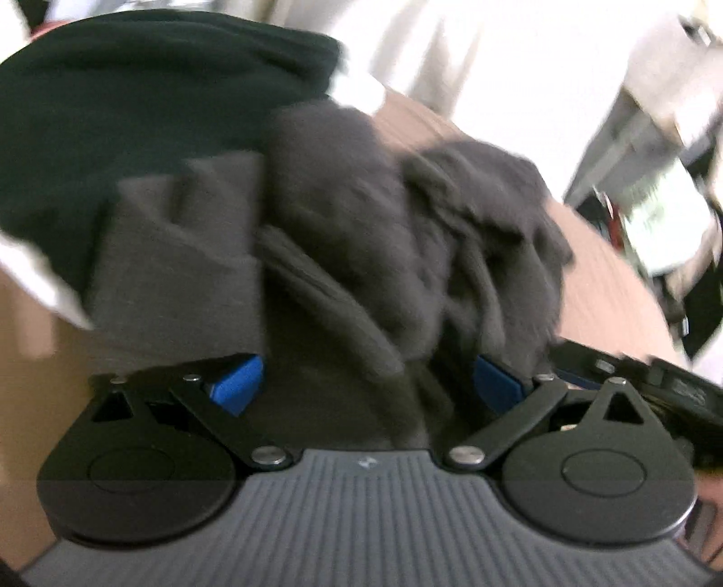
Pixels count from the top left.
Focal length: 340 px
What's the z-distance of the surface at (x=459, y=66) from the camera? 68.9 centimeters
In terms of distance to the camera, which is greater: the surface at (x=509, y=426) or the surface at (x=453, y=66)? the surface at (x=453, y=66)
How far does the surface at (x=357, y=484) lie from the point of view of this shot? 5.5 centimeters
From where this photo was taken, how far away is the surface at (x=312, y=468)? 6.0 centimeters
